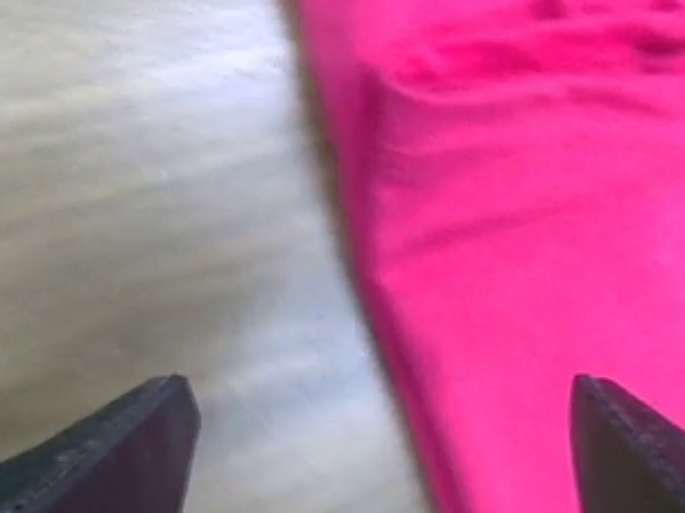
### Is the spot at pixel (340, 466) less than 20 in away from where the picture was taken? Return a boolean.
true

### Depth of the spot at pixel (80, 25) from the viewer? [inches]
7.2 in

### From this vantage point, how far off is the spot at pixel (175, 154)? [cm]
19.3 cm

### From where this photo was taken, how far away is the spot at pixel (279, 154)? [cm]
20.2 cm

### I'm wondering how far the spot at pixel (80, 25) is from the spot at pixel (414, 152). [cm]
7.5 cm

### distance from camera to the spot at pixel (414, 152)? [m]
0.204 m

